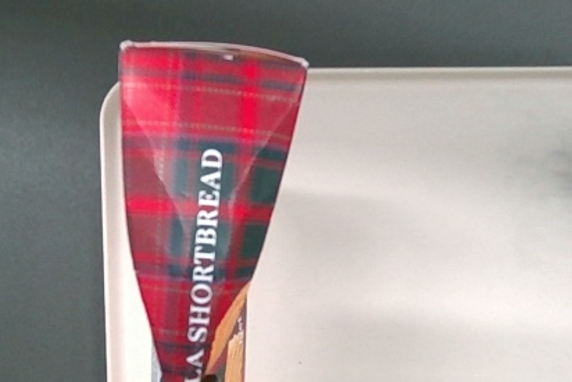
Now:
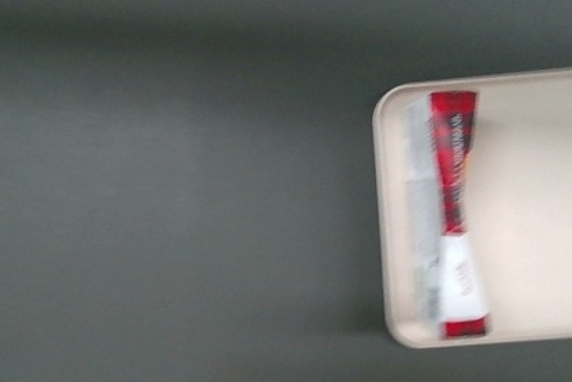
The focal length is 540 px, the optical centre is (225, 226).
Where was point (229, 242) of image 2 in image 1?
out of view
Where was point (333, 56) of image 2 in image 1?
[52, 23]
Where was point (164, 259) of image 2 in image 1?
out of view
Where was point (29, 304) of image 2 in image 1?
out of view
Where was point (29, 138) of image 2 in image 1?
out of view
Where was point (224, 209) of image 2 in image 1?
out of view
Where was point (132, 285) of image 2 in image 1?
out of view
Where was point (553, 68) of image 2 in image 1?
[357, 66]
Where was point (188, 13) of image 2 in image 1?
out of view
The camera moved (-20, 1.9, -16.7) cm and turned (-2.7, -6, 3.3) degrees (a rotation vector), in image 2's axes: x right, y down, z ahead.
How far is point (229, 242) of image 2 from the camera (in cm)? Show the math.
In image 1: out of view, so can't triangulate
Estimated depth ≈ 56.3 cm
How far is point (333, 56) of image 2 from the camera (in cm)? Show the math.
In image 1: (52, 23)
Lens distortion: small
With the camera's turn undone = (52, 23) rotated by (2.7, 6, -3.3) degrees = (98, 8)
Parallax in x = 98 − 333 = -235 px
Pixels from centre = 98 − 225 = -127 px
Depth = (focal length × move right − pixels from centre × move ahead) ÷ parallax = (540 × (-20) − (-127) × (-16.7)) ÷ (-235) = (-10800 − 2120.9) ÷ (-235) = -12920.9 ÷ (-235) = 55.0 cm
